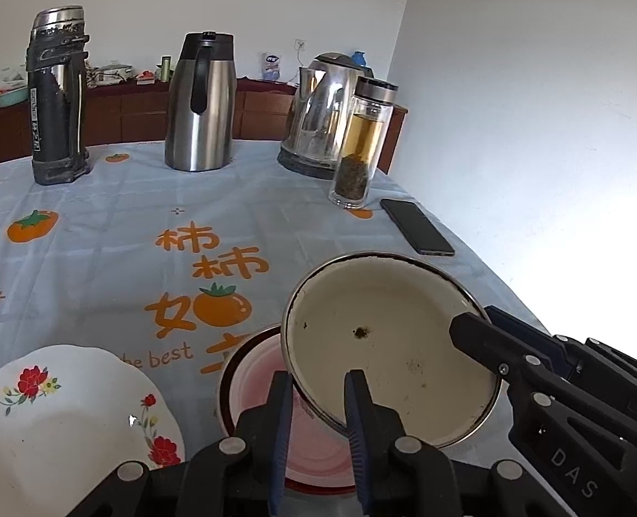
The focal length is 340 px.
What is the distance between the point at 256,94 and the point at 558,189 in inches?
72.80

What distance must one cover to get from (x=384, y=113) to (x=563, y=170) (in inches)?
51.43

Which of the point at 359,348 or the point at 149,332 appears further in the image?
the point at 149,332

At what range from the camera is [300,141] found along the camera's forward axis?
2.085ft

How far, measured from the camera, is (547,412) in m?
0.08

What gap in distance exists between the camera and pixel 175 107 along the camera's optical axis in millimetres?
516

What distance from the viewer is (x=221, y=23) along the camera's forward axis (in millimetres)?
1947

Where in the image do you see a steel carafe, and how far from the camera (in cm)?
(202, 102), 47.8 cm

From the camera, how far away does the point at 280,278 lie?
36.8 cm

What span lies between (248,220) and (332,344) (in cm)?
32.1

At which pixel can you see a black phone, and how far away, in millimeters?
(416, 226), 544 millimeters

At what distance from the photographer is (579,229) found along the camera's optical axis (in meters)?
1.19

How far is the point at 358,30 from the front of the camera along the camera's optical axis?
225.6 centimetres

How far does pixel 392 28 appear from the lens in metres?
2.29

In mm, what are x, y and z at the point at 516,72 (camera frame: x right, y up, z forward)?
(1054, 1037, 1395)

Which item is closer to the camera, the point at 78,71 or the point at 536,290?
the point at 78,71

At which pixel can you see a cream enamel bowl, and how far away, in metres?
[389, 344], 0.178 metres

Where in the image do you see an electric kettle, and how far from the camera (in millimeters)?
(320,119), 611 millimeters

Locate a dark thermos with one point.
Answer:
[57,97]

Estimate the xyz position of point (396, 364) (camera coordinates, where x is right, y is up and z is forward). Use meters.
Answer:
(0.042, -0.056, 0.170)

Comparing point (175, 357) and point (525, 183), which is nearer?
point (175, 357)

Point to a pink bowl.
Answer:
[257,398]

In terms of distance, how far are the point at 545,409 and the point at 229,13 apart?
8.836 feet
